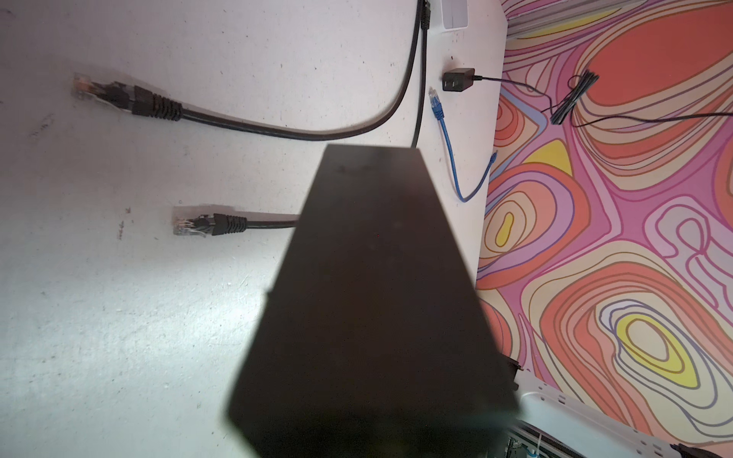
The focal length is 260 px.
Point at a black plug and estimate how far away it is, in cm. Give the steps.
Pixel: (456, 78)
Opposite edges: (442, 79), (473, 79)
Span in the image = 473 - 442 = 31 px
Real span: about 5.4 cm
Distance from the camera = focal length * real span / span in the image = 260 * 5.4 / 31 = 45.3 cm
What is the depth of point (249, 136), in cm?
19.6
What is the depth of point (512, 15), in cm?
67.6
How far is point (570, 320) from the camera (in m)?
0.640
